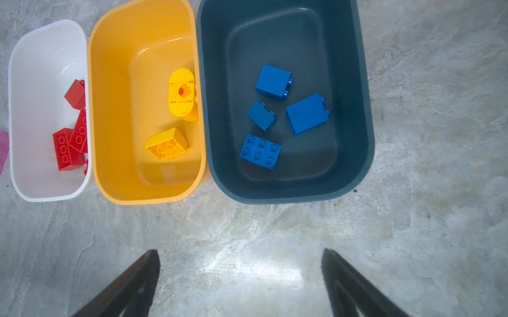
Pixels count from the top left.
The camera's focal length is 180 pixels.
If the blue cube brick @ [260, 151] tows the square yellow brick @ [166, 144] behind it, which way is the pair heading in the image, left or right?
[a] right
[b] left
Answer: a
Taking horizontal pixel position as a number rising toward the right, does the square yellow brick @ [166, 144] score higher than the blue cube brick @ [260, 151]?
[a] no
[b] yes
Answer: a
